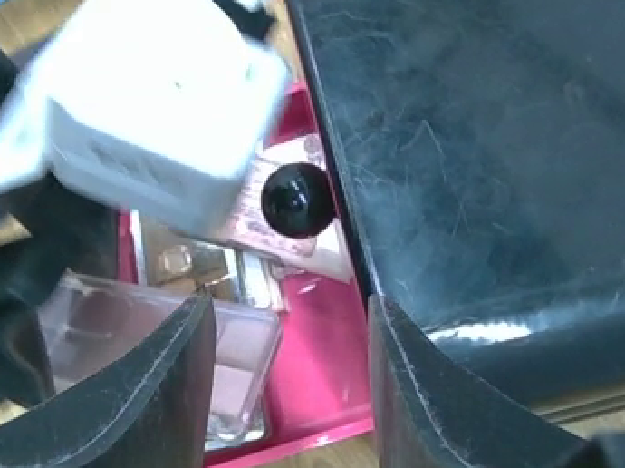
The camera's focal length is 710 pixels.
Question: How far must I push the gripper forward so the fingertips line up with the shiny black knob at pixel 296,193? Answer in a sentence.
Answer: Along the gripper's pointing direction, the shiny black knob at pixel 296,193 lies ahead of the fingertips by 102mm.

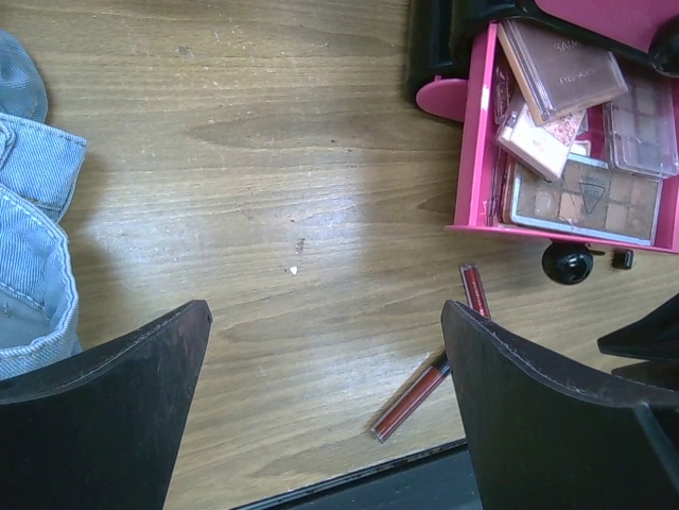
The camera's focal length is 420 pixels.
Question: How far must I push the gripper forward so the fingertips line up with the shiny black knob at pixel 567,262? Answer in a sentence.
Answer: Along the gripper's pointing direction, the shiny black knob at pixel 567,262 lies ahead of the fingertips by 87mm.

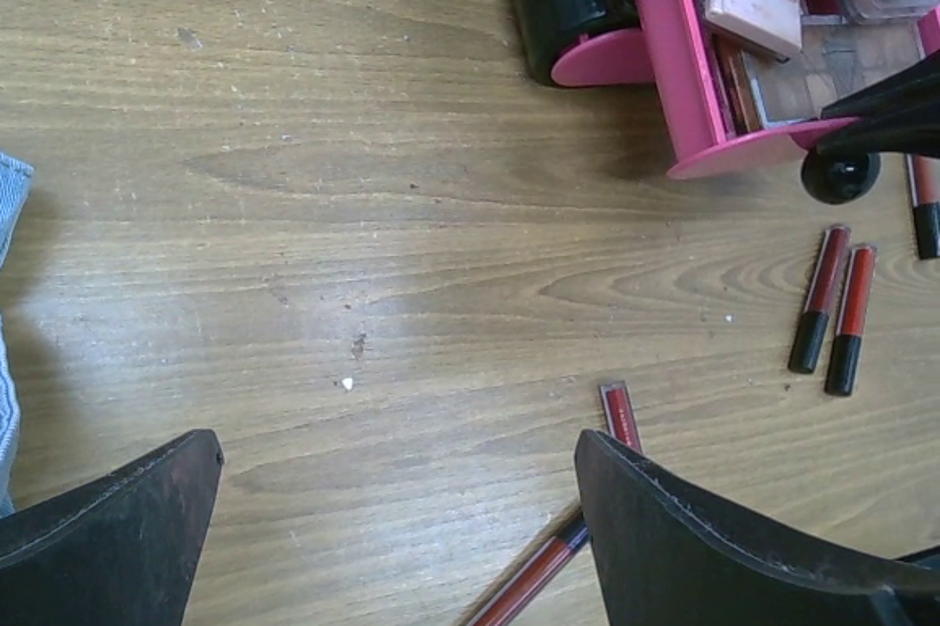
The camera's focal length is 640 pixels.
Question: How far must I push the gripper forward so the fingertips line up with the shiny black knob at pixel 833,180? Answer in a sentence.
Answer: Along the gripper's pointing direction, the shiny black knob at pixel 833,180 lies ahead of the fingertips by 162mm.

